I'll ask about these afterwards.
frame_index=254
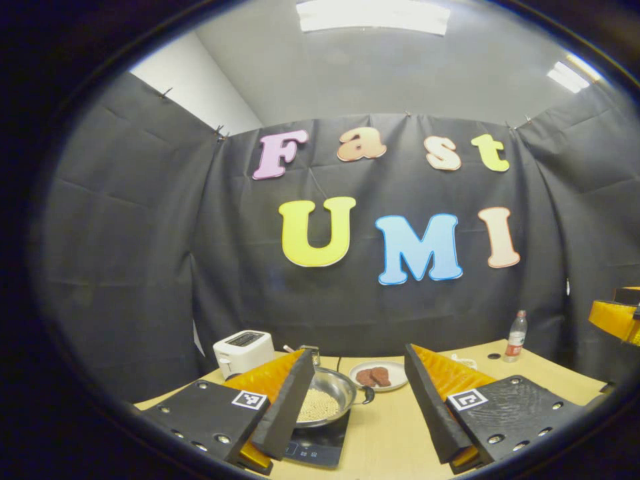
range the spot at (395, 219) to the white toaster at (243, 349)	32.9 in
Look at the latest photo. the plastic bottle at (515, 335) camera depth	16.7 in
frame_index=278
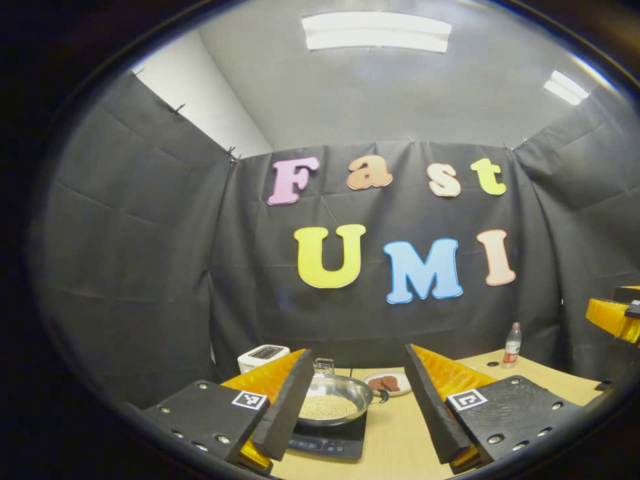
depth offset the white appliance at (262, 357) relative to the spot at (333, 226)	-17.5 in
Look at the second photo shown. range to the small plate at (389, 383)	24.2 in
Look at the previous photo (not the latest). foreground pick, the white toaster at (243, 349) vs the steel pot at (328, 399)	the steel pot
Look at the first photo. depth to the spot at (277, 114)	92.2 in
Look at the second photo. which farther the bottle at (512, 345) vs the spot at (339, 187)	the spot at (339, 187)
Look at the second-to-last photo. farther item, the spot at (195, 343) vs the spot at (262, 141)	the spot at (262, 141)
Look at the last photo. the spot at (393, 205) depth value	41.9 in
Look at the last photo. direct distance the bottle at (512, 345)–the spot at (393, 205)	38.2 in
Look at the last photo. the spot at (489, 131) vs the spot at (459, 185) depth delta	26.7 in
